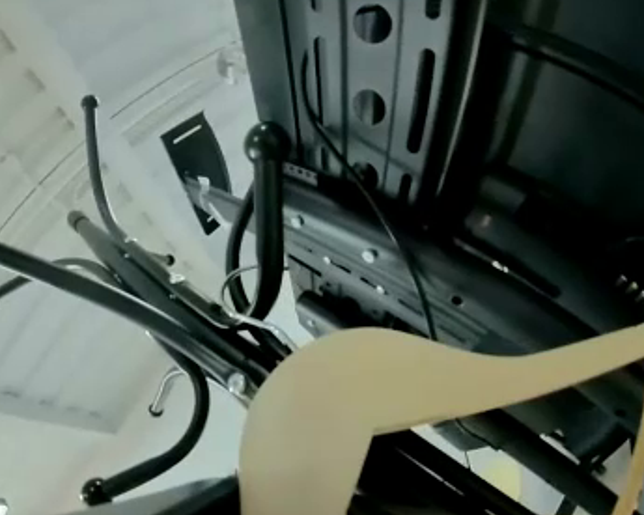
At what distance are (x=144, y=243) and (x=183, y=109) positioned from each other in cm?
87.7

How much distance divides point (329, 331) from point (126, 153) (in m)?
1.432

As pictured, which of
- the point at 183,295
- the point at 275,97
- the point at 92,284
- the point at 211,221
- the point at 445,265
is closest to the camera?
the point at 92,284

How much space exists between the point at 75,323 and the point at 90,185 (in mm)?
857

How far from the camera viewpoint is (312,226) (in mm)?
314

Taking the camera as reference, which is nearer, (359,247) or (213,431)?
(359,247)

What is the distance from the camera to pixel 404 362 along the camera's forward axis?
0.105 m

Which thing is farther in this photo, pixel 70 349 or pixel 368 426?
pixel 70 349

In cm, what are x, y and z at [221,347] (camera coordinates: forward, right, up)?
(15.4, -6.0, -5.2)

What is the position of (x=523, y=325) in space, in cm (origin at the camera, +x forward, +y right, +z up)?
(20.4, 16.6, -4.6)

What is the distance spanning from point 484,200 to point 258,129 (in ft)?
0.816

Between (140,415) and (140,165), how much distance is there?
5.699 ft

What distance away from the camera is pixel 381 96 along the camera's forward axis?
0.230 metres

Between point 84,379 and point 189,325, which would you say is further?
point 84,379

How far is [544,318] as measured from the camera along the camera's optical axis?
0.196 metres

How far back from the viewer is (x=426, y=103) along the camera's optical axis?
0.217m

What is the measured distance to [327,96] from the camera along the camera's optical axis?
0.263 m

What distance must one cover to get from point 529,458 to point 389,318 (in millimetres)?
297

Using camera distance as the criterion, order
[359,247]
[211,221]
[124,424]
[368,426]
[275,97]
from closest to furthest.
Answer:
[368,426]
[359,247]
[275,97]
[211,221]
[124,424]

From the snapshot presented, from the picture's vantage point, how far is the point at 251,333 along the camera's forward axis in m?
0.162

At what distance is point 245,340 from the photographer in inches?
6.31

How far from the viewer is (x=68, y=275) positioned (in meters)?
0.136

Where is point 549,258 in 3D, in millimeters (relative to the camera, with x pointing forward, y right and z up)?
(257, 232, 12)
